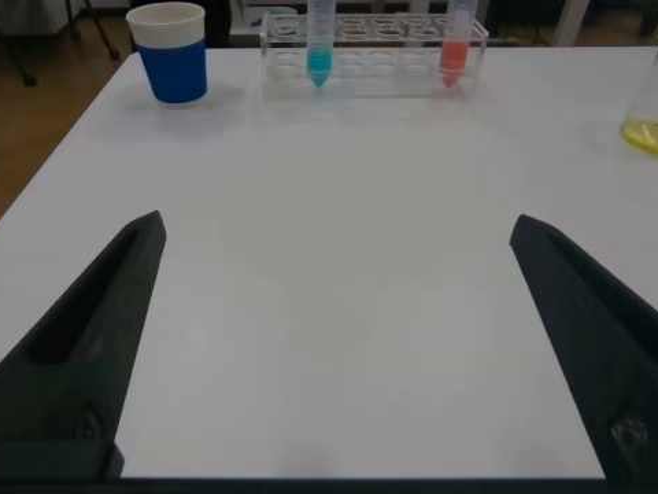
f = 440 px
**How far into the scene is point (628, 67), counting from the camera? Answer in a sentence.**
It's roughly 59.1 centimetres from the lens.

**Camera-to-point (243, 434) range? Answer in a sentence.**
It's about 22.6 centimetres away.

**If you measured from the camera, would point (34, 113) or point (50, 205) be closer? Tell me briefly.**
Point (50, 205), by the look of it.

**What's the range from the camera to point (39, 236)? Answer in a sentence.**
The depth is 32.4 centimetres.

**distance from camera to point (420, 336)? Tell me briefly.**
Somewhere near 27.4 centimetres.

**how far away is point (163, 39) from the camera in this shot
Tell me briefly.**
Looks like 41.7 centimetres.

